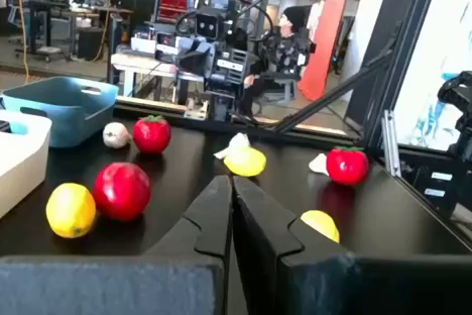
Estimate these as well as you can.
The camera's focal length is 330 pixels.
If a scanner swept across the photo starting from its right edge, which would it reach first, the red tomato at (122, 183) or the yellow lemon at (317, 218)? the yellow lemon
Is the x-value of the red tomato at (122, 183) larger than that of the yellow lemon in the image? no
